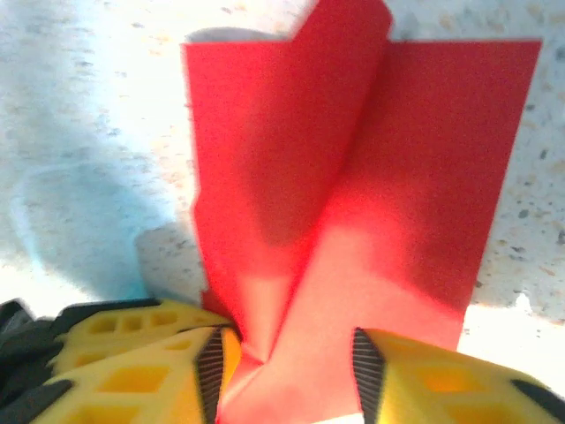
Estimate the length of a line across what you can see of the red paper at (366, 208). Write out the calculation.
Actual span: about 9.9 cm
Edge pixels: (195, 218), (495, 201)
Span in pixels = sqrt((495 - 195)^2 + (218 - 201)^2) = 300 px
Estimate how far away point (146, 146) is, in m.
0.13
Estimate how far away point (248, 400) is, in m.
0.16
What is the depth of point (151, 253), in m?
0.16
